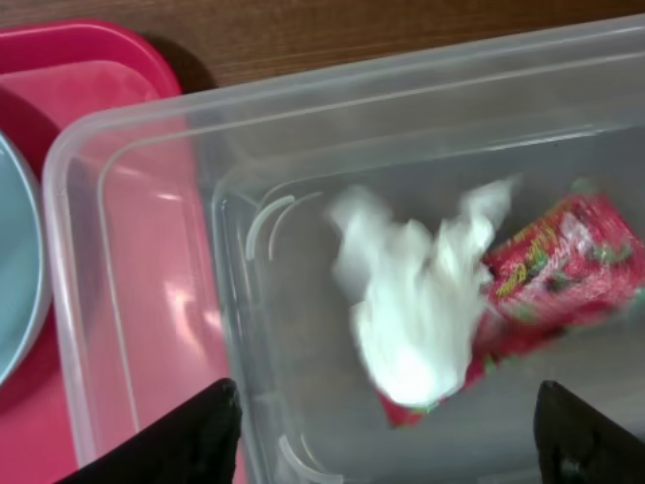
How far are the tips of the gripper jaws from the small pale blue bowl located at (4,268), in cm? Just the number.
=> 22.0
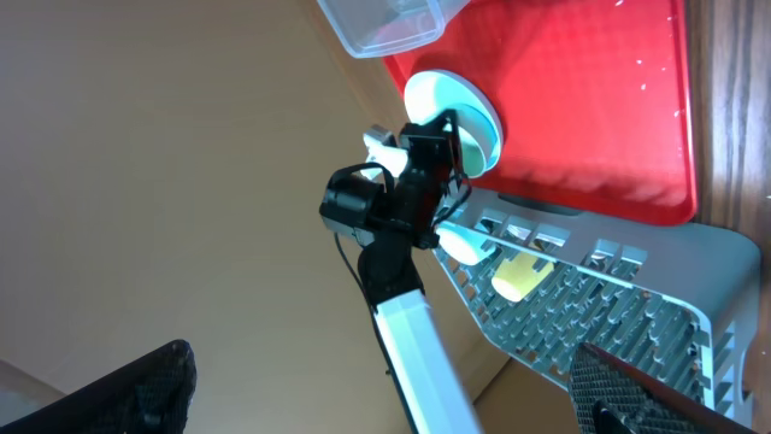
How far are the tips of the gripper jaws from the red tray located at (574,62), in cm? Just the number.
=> 41.3
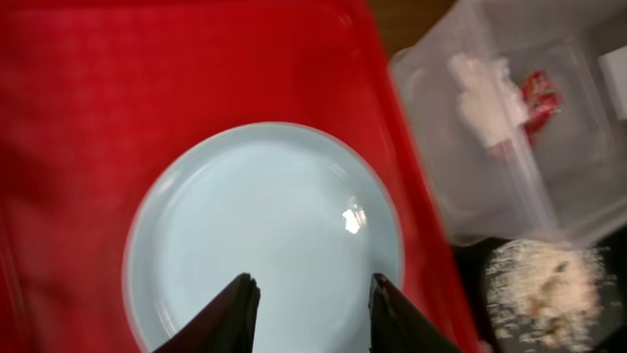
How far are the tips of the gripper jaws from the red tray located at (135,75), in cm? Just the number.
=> 19.5
